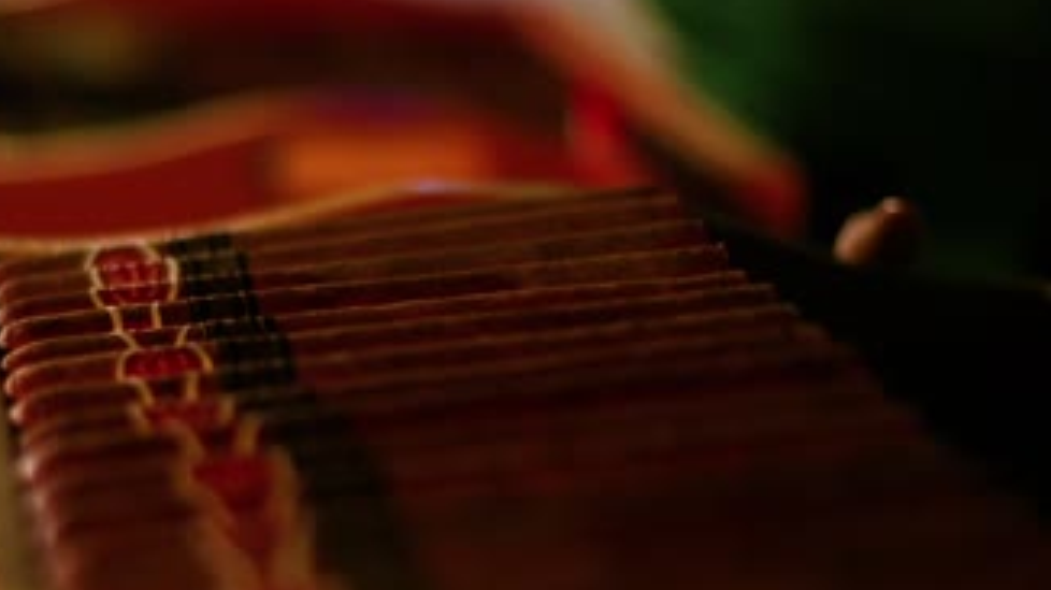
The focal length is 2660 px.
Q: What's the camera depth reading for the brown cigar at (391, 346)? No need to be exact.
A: I'd estimate 45 cm.
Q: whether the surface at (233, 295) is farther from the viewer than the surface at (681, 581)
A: yes
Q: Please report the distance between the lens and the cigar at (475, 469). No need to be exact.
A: Somewhere near 42 cm.
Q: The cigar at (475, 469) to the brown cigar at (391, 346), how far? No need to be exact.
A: Roughly 4 cm in a straight line.
